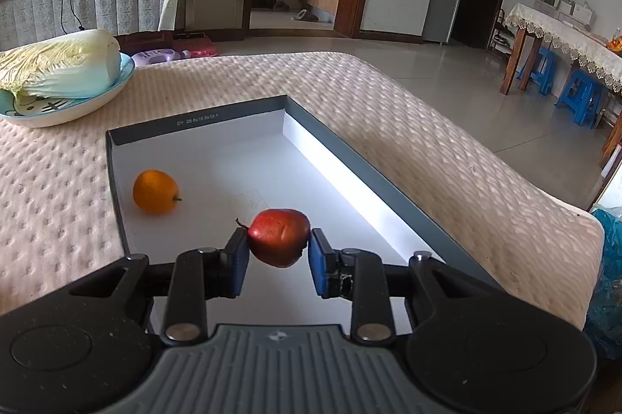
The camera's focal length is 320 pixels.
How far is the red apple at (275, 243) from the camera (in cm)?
13.8
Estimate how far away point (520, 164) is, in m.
1.36
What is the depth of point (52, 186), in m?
0.23
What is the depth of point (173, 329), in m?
0.06
